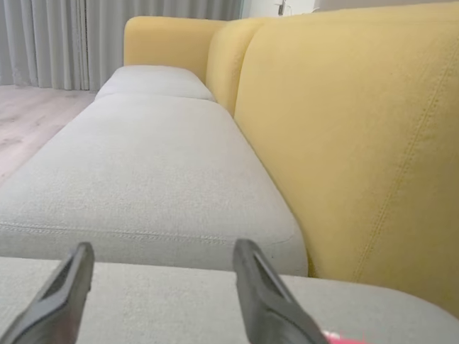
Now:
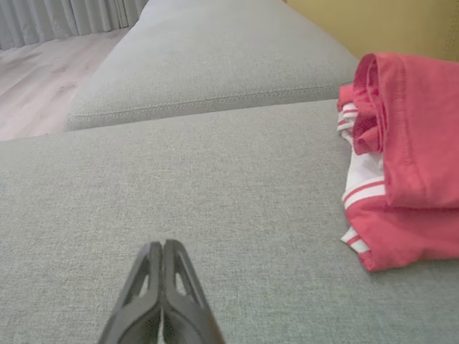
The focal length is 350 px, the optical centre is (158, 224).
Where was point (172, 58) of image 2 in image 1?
[110, 173]
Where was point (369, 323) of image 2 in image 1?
out of view
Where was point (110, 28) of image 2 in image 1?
[71, 88]
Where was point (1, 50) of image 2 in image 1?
out of view
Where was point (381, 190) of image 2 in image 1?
out of view
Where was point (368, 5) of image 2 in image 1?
[304, 160]
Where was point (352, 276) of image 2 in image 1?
out of view
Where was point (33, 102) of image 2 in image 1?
out of view
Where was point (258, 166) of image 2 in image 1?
out of view
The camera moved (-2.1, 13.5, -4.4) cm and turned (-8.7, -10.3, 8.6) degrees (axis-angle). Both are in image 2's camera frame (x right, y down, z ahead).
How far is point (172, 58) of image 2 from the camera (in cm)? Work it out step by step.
Same point in image 1: (110, 173)
Lens distortion: small
Without the rotation = (110, 173) rotated by (8.7, 10.3, -8.6) degrees = (161, 121)
Disparity in y = 121 - 58 = 63 px
Pixels from centre = 121 - 224 = -103 px
Depth = (focal length * move down - pixels from centre * move ahead) / disparity = (350 * 13.5 - (-103) * (-4.4)) / 63 = (4725 - 453.2) / 63 = 4271.8 / 63 = 67.8 cm
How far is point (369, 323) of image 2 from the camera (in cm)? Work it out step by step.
Same point in image 1: out of view, so can't triangulate
Depth ~ 17.0 cm
